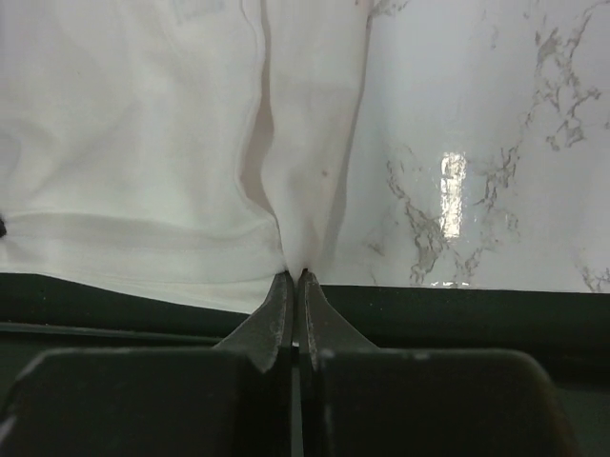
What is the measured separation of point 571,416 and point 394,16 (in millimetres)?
176

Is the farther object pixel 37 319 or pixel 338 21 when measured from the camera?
pixel 37 319

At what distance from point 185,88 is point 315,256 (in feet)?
0.285

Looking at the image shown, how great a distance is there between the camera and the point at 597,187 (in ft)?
0.449

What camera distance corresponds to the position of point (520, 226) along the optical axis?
14.5 cm

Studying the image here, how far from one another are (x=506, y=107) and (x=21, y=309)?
0.259 meters

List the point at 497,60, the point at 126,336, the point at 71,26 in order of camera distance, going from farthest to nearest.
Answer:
the point at 126,336 → the point at 71,26 → the point at 497,60

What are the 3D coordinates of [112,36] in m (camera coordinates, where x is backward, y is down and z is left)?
(-0.153, -0.080, 0.079)

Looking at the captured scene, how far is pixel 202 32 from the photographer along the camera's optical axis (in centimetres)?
14.5

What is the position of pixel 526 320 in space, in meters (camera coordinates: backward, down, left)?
(-0.152, 0.037, -0.092)

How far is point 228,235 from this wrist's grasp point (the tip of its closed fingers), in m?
0.035

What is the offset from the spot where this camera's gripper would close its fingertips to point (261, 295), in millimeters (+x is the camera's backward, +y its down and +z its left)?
(-7, 7, 15)

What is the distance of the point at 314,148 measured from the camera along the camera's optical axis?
14.4cm

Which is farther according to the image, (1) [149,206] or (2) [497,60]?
(1) [149,206]

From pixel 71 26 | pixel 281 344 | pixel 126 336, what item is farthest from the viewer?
pixel 126 336

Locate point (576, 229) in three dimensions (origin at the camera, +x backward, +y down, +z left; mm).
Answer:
(-141, 0, -104)

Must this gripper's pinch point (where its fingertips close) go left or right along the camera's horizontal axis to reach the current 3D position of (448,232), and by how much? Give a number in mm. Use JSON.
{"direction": "right", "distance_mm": 61}

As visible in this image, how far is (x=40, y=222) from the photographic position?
0.559 ft

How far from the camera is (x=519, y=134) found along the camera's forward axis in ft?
0.456

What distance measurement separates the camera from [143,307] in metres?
0.185

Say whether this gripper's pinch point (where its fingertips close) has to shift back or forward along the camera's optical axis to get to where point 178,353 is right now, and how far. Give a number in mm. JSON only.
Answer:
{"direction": "back", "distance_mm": 115}

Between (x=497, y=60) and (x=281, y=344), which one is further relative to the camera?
(x=497, y=60)

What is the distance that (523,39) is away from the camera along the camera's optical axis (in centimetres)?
13.3

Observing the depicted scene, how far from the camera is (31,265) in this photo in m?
0.176

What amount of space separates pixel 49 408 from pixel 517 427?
39mm

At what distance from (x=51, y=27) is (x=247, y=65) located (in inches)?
3.60

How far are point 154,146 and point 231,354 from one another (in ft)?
0.464
